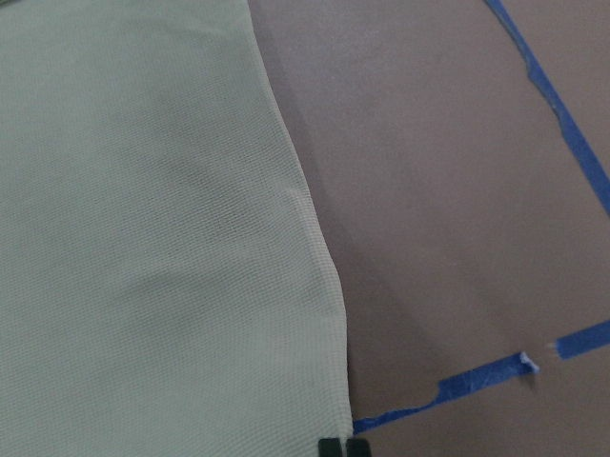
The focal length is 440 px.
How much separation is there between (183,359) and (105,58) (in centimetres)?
23.3

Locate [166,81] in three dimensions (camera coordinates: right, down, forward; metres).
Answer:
(-0.102, -0.106, 0.320)

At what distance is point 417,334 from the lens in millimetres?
255

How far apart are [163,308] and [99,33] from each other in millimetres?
224

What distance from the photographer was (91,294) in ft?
0.912

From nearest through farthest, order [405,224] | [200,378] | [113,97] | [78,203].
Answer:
1. [200,378]
2. [405,224]
3. [78,203]
4. [113,97]

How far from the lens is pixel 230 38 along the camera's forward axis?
1.062ft

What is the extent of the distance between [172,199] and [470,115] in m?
0.202

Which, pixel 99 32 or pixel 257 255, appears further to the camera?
pixel 99 32

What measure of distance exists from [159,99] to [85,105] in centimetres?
5.8

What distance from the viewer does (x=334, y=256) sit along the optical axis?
0.272m

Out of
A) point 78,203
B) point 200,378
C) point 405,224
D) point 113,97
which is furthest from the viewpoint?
point 113,97

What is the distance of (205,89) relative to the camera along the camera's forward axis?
0.314 m

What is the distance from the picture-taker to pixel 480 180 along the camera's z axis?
0.897 feet

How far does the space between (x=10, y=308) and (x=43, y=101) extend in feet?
0.505

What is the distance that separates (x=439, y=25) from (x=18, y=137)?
1.032 feet

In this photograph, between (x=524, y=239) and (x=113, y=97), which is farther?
(x=113, y=97)

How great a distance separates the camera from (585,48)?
28.8 centimetres

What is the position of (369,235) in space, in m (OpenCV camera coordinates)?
(0.039, 0.005, 0.274)

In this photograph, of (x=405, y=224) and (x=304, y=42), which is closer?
(x=405, y=224)

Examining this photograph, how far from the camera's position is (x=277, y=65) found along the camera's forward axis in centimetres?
31.5

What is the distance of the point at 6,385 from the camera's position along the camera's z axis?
272 millimetres

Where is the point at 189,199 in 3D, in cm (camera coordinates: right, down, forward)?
(-7.7, -1.8, 28.9)
